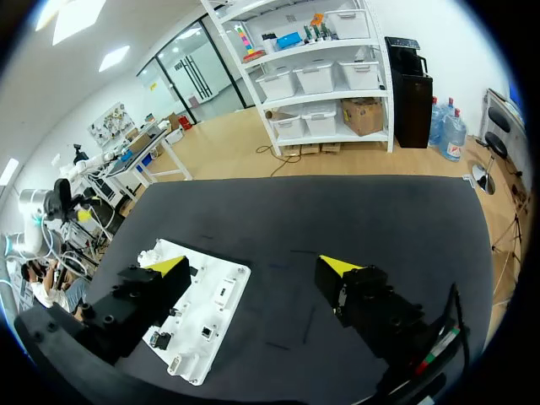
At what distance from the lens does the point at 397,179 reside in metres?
0.278

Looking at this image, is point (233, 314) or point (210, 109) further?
point (210, 109)

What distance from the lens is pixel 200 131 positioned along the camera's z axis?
324.4 cm

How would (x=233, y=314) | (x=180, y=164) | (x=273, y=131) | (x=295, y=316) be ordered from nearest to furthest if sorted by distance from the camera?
(x=295, y=316) < (x=233, y=314) < (x=273, y=131) < (x=180, y=164)

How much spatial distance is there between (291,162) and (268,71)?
3.267 ft

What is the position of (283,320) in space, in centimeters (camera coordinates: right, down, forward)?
(3.2, 17.6, 21.2)

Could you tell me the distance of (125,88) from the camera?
2.433 meters

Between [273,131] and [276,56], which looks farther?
[273,131]

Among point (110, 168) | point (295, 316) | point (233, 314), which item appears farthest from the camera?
point (110, 168)

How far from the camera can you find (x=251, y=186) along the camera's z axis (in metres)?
0.441

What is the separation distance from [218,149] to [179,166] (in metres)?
0.653

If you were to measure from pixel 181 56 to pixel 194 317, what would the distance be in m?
3.827

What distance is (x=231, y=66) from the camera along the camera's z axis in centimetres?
246.7

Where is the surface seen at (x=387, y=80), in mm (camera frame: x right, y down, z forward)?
(895, -826, 808)

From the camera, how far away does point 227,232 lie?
1.208ft

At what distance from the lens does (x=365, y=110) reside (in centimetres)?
107.9

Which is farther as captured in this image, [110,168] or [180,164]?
[110,168]

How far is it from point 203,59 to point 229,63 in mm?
531

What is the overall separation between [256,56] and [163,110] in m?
3.351

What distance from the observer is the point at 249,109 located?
3077 millimetres

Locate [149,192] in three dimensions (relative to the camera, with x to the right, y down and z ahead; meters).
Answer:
(-0.492, -0.022, 0.686)

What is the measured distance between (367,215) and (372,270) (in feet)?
0.758

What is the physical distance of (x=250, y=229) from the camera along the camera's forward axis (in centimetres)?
35.1
